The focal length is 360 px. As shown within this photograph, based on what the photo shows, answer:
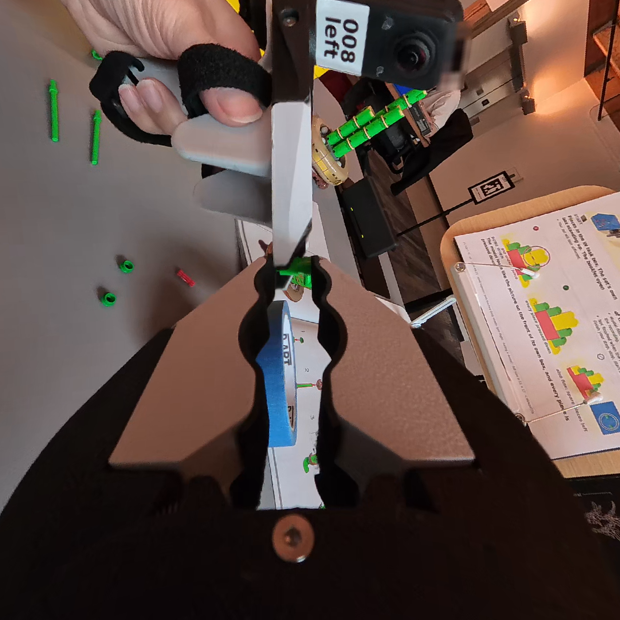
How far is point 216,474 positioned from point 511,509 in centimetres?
5.1

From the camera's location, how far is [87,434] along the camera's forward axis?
0.07 meters

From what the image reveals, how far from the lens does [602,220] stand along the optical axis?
45.9 cm

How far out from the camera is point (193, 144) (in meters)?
0.14

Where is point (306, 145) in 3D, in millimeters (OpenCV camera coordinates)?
(-2, -66, 137)

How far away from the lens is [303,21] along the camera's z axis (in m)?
0.14

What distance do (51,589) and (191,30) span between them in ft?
0.62

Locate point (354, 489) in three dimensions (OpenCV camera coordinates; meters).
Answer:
(0.035, 0.148, 0.312)

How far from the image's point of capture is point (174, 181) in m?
0.29

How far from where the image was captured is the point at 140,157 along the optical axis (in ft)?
0.87

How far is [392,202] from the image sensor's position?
13.694ft

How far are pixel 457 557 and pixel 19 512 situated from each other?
6.6 cm

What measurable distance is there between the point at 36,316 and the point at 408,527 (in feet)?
0.65

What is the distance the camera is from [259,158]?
0.459 feet

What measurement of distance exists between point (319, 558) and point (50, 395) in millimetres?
175

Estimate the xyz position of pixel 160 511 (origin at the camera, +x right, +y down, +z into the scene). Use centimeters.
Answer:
(-2.5, 3.2, 5.9)

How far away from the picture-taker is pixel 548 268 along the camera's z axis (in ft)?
1.51
